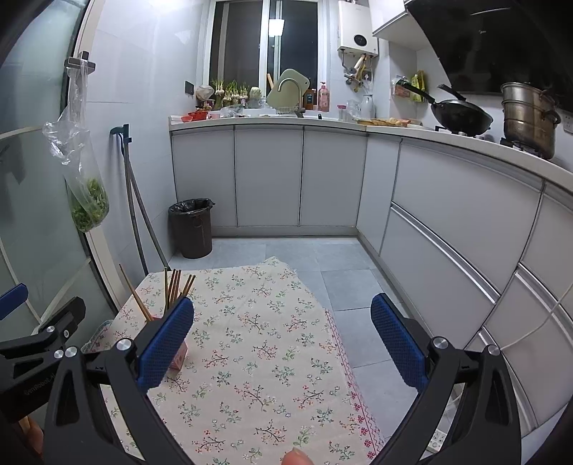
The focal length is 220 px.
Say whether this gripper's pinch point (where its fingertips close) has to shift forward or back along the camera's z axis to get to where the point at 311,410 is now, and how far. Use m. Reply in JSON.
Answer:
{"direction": "forward", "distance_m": 0.193}

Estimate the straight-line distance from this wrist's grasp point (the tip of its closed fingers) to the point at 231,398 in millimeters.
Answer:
369

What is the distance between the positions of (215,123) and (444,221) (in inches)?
48.69

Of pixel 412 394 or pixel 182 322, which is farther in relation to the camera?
pixel 412 394

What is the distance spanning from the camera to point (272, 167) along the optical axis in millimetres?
1281

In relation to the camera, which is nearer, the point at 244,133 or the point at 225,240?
the point at 244,133

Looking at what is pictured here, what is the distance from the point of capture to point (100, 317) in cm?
45.8

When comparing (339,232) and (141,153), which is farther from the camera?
(339,232)

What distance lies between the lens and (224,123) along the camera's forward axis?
1122mm

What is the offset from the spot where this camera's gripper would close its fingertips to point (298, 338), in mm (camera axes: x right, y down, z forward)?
(37, 208, 357)

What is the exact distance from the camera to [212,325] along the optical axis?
50.8 centimetres

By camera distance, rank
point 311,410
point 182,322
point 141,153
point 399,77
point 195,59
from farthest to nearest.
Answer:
point 195,59 > point 399,77 > point 141,153 > point 311,410 > point 182,322

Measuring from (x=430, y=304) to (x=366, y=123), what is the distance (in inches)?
48.10

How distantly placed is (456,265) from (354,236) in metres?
0.985

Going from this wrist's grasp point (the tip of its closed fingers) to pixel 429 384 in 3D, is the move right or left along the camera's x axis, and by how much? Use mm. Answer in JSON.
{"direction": "right", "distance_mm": 47}

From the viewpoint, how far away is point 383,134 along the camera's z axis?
1.015 m

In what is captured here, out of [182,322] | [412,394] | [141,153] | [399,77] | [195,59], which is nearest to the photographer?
[182,322]

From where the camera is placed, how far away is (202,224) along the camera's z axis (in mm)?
1193

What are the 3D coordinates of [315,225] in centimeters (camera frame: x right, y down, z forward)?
(22.2, -7.2, 148.2)

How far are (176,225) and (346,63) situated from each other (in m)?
1.811

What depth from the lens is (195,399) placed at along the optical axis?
328 mm

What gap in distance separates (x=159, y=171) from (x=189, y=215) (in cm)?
31.4

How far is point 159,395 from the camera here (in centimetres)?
31.4

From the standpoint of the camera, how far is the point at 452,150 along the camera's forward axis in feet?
1.780

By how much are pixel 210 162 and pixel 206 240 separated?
476mm

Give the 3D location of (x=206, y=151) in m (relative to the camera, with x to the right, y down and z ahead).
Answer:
(-0.456, -0.513, 1.200)

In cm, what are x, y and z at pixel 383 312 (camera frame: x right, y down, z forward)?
(5.2, 3.9, 10.1)
